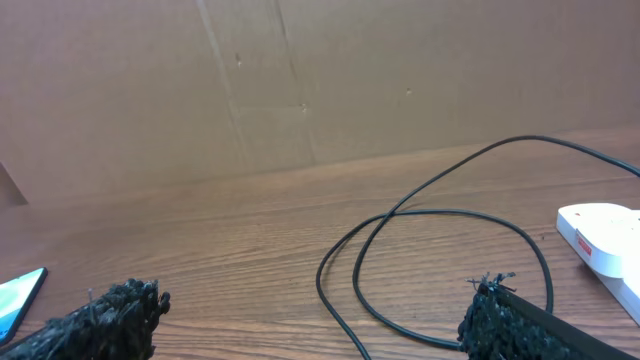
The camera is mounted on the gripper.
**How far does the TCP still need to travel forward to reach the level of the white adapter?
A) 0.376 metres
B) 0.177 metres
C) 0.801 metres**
B) 0.177 metres

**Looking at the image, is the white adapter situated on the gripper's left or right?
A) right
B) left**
A) right

